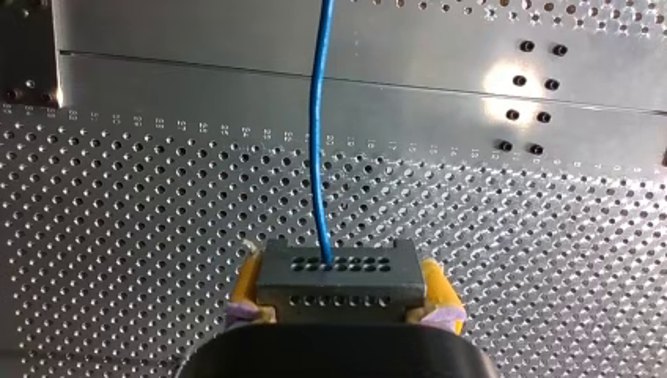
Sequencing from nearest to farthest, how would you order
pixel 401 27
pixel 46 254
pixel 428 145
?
pixel 401 27 → pixel 428 145 → pixel 46 254

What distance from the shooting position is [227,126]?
445 mm

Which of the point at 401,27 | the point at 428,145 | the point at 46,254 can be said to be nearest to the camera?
the point at 401,27

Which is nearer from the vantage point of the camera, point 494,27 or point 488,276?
point 494,27

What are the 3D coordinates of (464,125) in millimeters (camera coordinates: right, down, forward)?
(122, -73, 447)

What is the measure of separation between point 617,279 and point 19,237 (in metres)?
0.615

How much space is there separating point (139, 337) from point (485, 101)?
1.414ft

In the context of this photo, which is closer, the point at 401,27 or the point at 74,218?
the point at 401,27

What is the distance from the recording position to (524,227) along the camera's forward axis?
47.9cm

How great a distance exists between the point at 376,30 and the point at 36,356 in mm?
496

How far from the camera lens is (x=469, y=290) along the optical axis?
503mm

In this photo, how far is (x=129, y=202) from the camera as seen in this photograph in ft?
1.533

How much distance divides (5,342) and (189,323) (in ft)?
0.668

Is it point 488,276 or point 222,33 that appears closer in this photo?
point 222,33

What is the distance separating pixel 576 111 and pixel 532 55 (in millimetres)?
68

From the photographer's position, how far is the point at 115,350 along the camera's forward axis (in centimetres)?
52.0

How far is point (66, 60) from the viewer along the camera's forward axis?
0.426 metres

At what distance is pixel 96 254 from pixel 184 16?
0.251 meters

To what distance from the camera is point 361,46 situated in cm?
42.4

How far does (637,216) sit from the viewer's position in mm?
476

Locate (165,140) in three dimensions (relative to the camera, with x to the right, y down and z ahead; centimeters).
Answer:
(-16.0, -5.8, 44.9)

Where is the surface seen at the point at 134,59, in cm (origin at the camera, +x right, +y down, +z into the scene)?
(-18.1, -12.9, 42.8)

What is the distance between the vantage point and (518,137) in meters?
0.451
